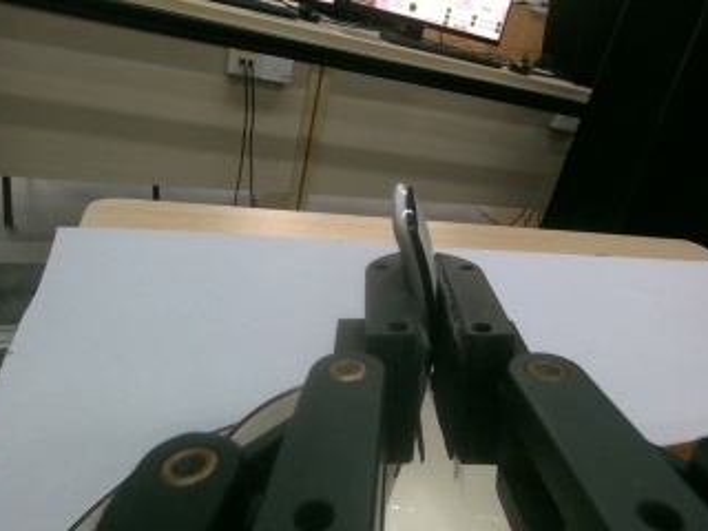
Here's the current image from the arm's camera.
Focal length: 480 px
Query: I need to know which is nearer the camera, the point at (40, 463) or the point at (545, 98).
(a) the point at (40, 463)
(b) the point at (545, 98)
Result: a
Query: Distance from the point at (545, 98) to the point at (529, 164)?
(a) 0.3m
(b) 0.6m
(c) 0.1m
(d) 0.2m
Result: b
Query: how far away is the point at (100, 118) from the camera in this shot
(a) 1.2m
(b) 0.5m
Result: a
